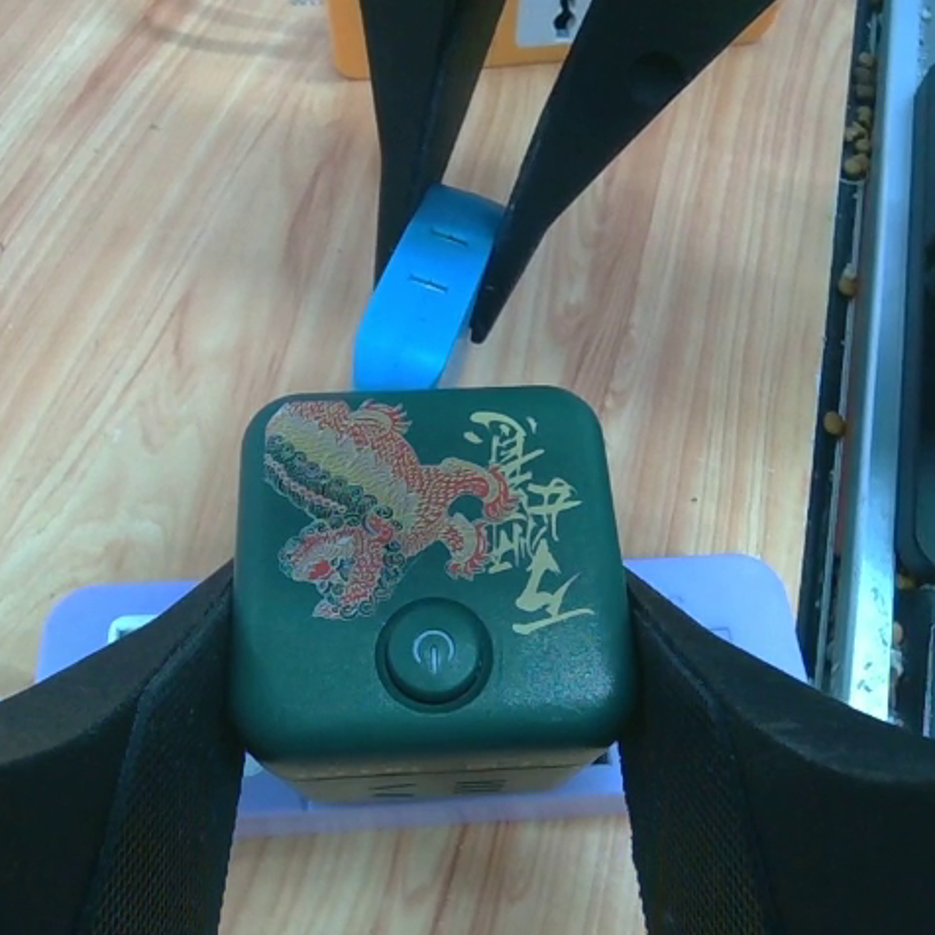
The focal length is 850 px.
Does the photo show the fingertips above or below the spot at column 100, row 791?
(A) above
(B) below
(A) above
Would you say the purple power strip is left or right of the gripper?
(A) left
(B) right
(B) right
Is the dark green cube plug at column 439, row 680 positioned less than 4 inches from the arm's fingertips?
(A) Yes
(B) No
(A) Yes
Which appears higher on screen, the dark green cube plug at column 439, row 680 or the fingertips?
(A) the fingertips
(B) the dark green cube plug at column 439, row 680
(A) the fingertips
